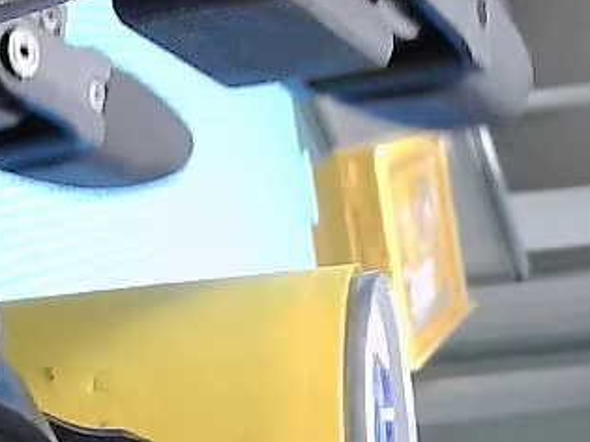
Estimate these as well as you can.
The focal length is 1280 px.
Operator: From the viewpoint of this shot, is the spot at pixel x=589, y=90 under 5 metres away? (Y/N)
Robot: Y
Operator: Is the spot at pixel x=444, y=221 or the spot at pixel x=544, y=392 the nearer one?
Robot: The spot at pixel x=544, y=392
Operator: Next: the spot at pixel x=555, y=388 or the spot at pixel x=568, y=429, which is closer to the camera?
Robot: The spot at pixel x=555, y=388
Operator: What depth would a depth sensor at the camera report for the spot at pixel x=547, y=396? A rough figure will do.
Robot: 1.6 metres
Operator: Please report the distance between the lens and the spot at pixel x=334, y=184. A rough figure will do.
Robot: 1.6 metres
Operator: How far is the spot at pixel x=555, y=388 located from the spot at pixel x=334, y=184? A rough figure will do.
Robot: 0.4 metres
